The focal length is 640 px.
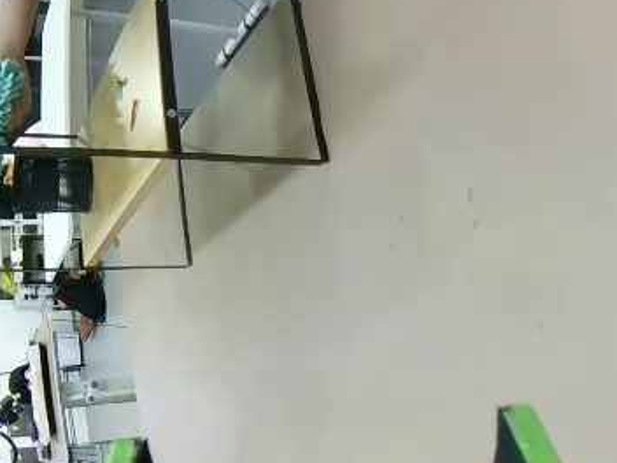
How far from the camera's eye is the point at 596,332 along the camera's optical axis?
36.2 cm

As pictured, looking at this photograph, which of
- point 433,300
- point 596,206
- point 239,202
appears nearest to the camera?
point 596,206

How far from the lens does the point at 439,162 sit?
47.4cm

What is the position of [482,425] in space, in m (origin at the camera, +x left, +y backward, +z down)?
(-0.127, -0.437, 0.139)

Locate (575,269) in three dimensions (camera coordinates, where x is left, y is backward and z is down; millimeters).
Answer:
(-166, -373, 23)

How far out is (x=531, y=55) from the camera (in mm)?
392

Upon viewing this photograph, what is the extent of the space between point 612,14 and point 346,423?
42.9 cm

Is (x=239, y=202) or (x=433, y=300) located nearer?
(x=433, y=300)

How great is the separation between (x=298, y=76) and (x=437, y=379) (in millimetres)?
339

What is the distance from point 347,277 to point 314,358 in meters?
0.11

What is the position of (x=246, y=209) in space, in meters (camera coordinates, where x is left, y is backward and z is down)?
(0.075, -0.766, -0.027)

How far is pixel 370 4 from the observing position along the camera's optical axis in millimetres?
541

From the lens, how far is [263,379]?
2.404ft

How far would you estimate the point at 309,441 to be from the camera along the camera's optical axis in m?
0.65

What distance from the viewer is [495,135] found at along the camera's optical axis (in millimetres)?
426

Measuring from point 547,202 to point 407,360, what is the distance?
7.43 inches

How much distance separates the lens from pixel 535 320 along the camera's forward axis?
402 millimetres

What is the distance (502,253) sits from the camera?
427 millimetres

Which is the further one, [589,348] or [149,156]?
[149,156]

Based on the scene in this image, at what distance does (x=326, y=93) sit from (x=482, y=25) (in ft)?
0.69

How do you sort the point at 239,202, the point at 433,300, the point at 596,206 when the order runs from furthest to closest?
the point at 239,202
the point at 433,300
the point at 596,206

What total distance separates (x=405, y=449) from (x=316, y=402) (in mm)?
148
